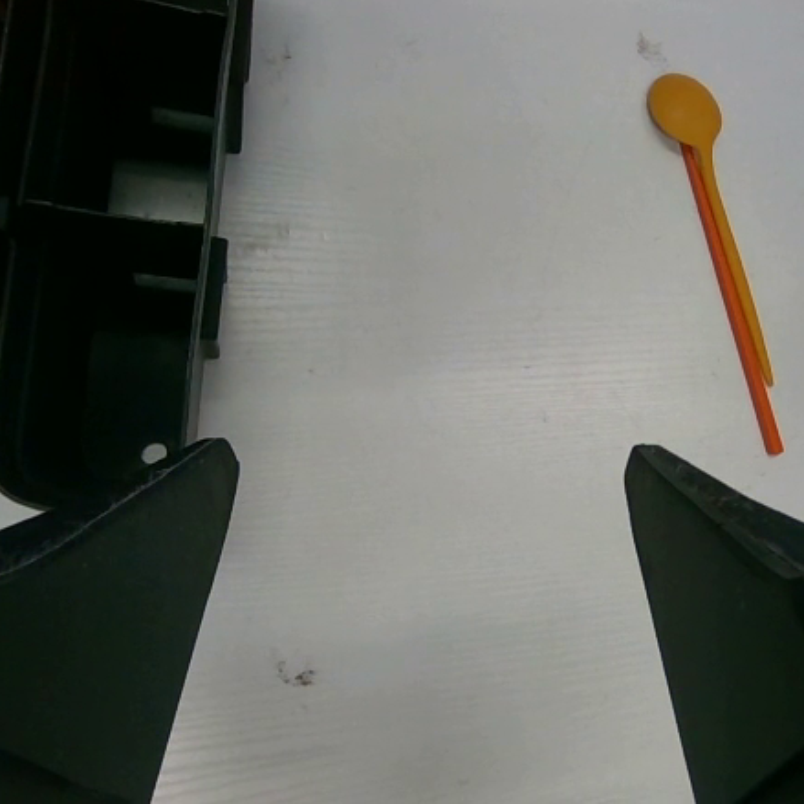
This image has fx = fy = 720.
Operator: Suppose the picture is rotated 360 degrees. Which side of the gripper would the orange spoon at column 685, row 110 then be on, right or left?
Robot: right
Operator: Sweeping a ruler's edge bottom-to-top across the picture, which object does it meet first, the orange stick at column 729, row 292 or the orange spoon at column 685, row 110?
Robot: the orange stick
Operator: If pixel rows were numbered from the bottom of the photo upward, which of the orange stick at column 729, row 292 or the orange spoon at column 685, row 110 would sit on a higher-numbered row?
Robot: the orange spoon
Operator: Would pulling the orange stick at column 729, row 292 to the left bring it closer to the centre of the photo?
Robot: yes
